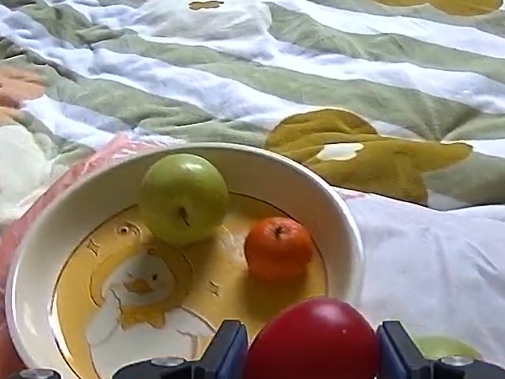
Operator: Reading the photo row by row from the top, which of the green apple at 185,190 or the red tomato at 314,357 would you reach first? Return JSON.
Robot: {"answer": "the green apple"}
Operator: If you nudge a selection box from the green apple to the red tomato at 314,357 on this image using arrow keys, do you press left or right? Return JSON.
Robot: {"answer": "right"}
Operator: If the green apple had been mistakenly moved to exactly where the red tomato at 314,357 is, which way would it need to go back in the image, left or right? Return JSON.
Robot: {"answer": "left"}
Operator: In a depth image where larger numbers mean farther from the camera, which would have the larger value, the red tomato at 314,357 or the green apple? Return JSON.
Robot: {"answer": "the green apple"}
